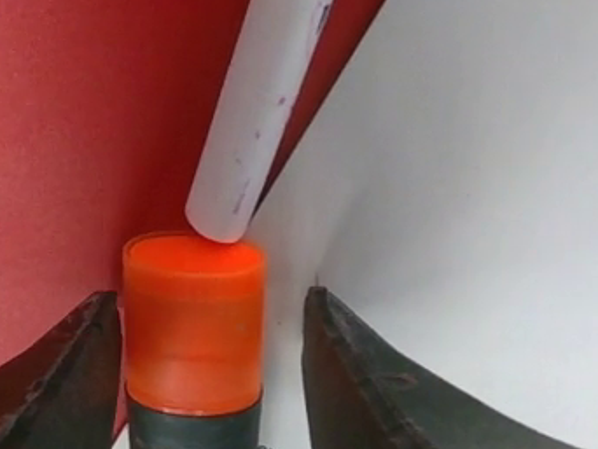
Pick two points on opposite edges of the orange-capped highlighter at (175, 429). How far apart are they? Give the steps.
Real size ≈ 2.6 cm
Opposite edges: (128, 429), (257, 429)
Apparent size = 257 - 128 = 129 px
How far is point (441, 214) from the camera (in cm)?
14.0
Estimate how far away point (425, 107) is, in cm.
13.1
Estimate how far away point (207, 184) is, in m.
0.133
